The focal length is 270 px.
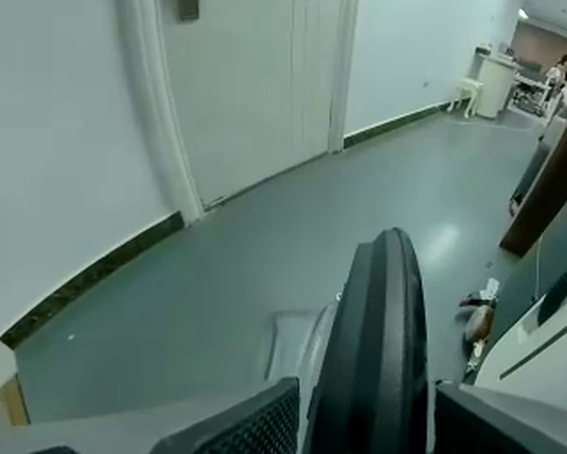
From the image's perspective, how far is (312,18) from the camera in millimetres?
1136

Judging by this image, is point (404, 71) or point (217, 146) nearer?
point (217, 146)

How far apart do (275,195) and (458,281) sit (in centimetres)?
96.5

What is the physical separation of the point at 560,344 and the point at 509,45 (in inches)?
198.29

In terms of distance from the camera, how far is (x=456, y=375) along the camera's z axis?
2.104 feet

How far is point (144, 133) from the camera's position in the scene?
0.973m

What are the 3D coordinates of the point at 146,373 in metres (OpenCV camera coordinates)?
(-0.454, 0.438, 0.769)

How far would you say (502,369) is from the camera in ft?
1.119

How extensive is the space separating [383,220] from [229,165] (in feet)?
2.568

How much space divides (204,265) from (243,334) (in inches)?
13.84

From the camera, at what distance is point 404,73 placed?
1806 mm

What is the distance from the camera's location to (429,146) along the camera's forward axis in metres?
1.863

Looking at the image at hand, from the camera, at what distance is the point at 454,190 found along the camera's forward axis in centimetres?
139.3

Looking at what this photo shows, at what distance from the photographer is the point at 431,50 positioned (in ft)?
6.092

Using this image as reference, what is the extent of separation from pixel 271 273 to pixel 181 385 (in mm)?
488

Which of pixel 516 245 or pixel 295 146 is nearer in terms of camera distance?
pixel 516 245

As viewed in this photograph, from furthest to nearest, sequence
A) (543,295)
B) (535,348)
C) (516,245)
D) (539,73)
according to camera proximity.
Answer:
(539,73)
(516,245)
(543,295)
(535,348)

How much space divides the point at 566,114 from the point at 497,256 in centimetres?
83.6

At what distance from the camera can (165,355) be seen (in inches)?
31.91

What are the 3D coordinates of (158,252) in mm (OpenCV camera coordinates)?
(-535, 102, 1147)

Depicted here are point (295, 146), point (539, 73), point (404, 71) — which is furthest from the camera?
point (539, 73)

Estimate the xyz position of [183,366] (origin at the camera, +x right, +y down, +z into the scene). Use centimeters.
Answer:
(-32.9, 41.7, 78.1)

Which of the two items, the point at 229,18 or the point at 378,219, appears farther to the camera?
the point at 378,219
